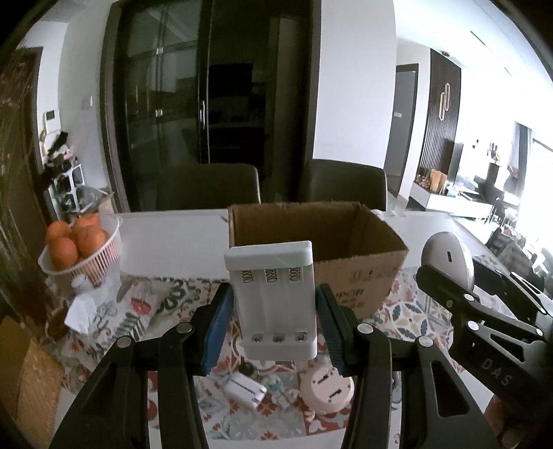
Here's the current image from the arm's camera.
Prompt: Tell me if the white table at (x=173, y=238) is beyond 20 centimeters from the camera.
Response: yes

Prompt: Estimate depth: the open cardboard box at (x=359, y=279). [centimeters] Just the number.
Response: 24.3

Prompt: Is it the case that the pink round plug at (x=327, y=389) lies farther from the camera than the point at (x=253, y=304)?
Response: yes

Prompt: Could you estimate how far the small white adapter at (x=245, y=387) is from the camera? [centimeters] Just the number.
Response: 19.4

